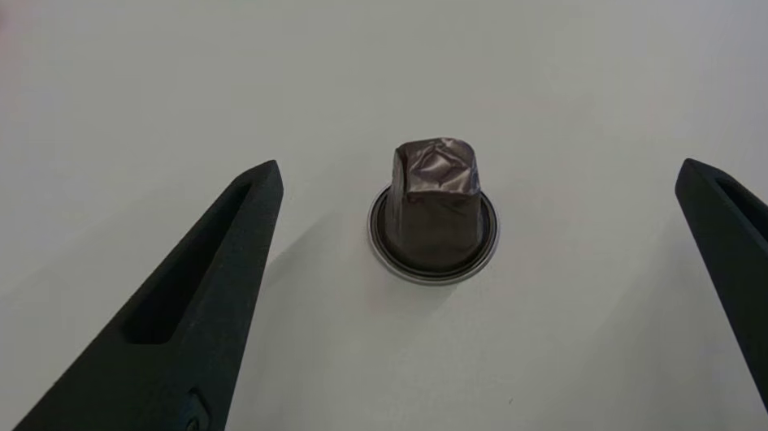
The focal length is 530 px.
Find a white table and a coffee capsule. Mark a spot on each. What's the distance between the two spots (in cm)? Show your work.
White table: at (650, 23), depth ≈ 20.7 cm
Coffee capsule: at (434, 219), depth ≈ 12.9 cm
Gap across the image ≈ 11.3 cm
Depth gap = 20.7 - 12.9 = 7.8 cm
Straight-line distance = √(gap across the image² + depth gap²) = √(11.3² + 7.8²) = 13.7 cm
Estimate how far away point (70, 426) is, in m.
0.062
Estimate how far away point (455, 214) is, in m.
0.128
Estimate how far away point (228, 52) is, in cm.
19.1
